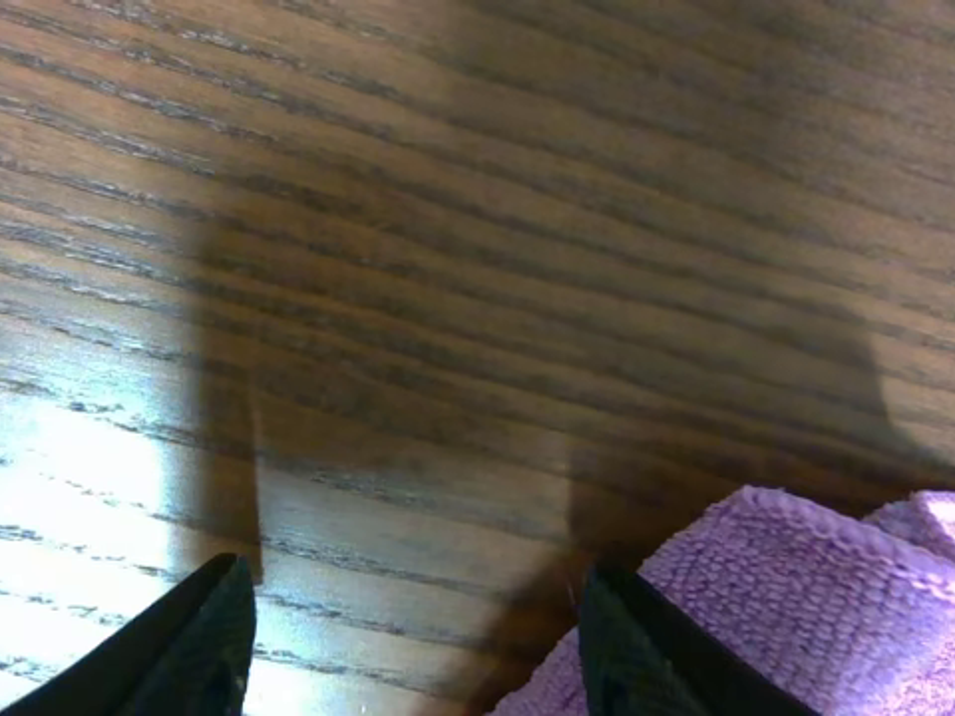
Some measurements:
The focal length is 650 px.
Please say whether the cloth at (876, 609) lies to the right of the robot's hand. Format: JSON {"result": true}
